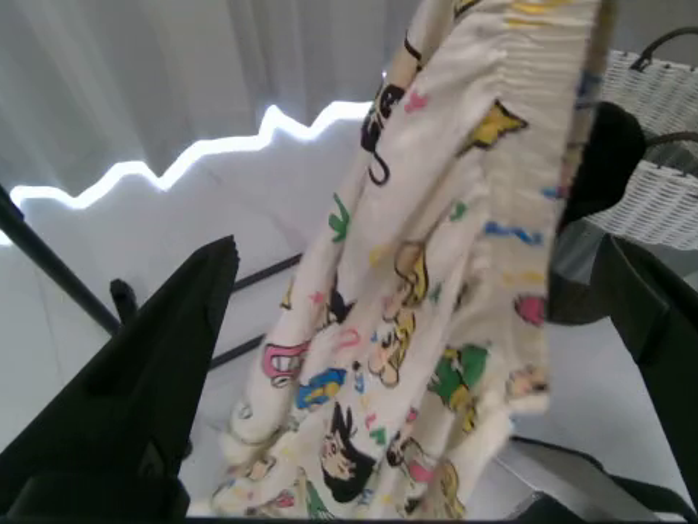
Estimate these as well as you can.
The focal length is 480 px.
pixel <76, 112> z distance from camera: 100.4 centimetres
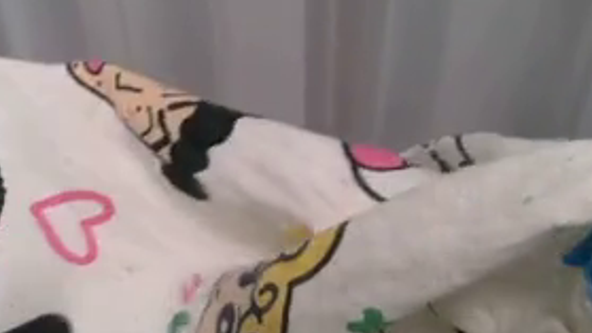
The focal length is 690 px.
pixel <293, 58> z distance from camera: 117.9 centimetres
